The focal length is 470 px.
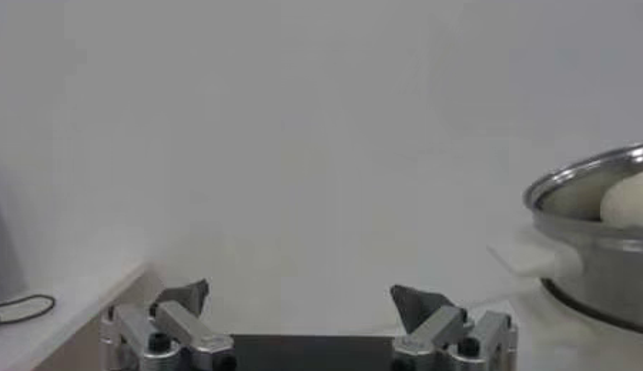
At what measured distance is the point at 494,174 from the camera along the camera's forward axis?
2.314 feet

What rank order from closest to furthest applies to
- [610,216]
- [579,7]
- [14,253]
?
[610,216], [579,7], [14,253]

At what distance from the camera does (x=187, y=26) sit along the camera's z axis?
2.249ft

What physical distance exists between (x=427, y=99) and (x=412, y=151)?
0.079m

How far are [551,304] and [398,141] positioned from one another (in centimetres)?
34.2

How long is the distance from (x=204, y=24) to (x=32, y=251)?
467 millimetres

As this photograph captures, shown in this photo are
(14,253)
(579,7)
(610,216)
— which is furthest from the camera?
(14,253)

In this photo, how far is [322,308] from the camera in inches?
29.20

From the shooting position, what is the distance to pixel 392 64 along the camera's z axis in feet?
2.253

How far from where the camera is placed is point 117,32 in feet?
2.257

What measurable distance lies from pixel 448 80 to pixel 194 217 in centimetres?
43.3

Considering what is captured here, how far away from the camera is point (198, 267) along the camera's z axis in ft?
2.420

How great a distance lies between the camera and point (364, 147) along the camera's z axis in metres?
0.705

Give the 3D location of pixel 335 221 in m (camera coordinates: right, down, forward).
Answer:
(0.020, 0.055, 0.722)

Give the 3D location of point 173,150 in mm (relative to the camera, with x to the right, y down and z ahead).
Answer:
(-231, -54, 711)

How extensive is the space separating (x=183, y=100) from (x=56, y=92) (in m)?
0.207

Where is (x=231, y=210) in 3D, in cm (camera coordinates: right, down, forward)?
(-14.1, 3.9, 72.3)

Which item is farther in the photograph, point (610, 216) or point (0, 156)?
point (0, 156)

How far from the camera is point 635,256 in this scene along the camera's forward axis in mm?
319

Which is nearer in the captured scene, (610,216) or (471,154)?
(610,216)

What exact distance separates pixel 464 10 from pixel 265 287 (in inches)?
19.82

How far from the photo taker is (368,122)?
2.296 ft

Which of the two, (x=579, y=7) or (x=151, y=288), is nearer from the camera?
(x=579, y=7)
